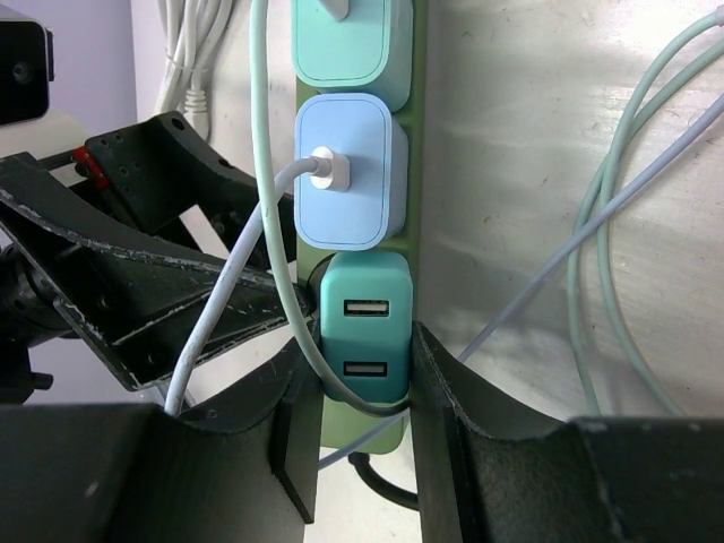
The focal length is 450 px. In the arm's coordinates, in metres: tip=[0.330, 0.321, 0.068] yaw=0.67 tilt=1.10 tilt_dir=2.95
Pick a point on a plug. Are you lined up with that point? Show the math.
Plug: pixel (362, 328)
Spot straight below the gripper: (475, 311)
Offset right in the picture ≈ 0.015 m, after correcting for the viewing angle (in raw pixels, the point is left of the landing spot)
Offset up in the picture ≈ 0.006 m, after correcting for the viewing angle (in raw pixels, the point is below the landing spot)
Picture right, in the arm's axes = (cos(yaw), sin(yaw)) = (cos(0.67), sin(0.67)) = (0.784, 0.621)
Picture up, in the arm's axes = (-sin(yaw), cos(yaw)) = (-0.621, 0.784)
Move = offset right × picture right + offset up × picture up = 0.015 × (0.784, 0.621) + 0.006 × (-0.621, 0.784) = (0.008, 0.014) m
Goal = tip + move = (0.330, 0.321) + (0.008, 0.014) = (0.338, 0.335) m
Distance to move = √(0.008² + 0.014²) = 0.016 m
Lined up (within 0.02 m)? 0.016 < 0.02, so yes
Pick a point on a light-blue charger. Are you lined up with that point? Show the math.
Light-blue charger: pixel (368, 215)
Spot straight below the gripper: (475, 311)
Offset right in the picture ≈ 0.014 m, after correcting for the viewing angle (in raw pixels, the point is left of the landing spot)
Offset up in the picture ≈ 0.039 m
Picture right, in the arm's axes = (cos(yaw), sin(yaw)) = (cos(0.67), sin(0.67)) = (0.784, 0.621)
Picture up, in the arm's axes = (-sin(yaw), cos(yaw)) = (-0.621, 0.784)
Move = offset right × picture right + offset up × picture up = 0.014 × (0.784, 0.621) + 0.039 × (-0.621, 0.784) = (-0.013, 0.039) m
Goal = tip + move = (0.330, 0.321) + (-0.013, 0.039) = (0.317, 0.360) m
Distance to move = √((-0.013)² + 0.039²) = 0.041 m
Lined up (within 0.02 m)? 0.041 ≥ 0.02, so no
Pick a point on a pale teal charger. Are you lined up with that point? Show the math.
Pale teal charger: pixel (339, 35)
Spot straight below the gripper: (475, 311)
Offset right in the picture ≈ 0.008 m, after correcting for the viewing angle (in raw pixels, the point is left of the landing spot)
Offset up in the picture ≈ 0.088 m
Picture right, in the arm's axes = (cos(yaw), sin(yaw)) = (cos(0.67), sin(0.67)) = (0.784, 0.621)
Picture up, in the arm's axes = (-sin(yaw), cos(yaw)) = (-0.621, 0.784)
Move = offset right × picture right + offset up × picture up = 0.008 × (0.784, 0.621) + 0.088 × (-0.621, 0.784) = (-0.048, 0.074) m
Goal = tip + move = (0.330, 0.321) + (-0.048, 0.074) = (0.282, 0.395) m
Distance to move = √((-0.048)² + 0.074²) = 0.088 m
Lined up (within 0.02 m)? 0.088 ≥ 0.02, so no
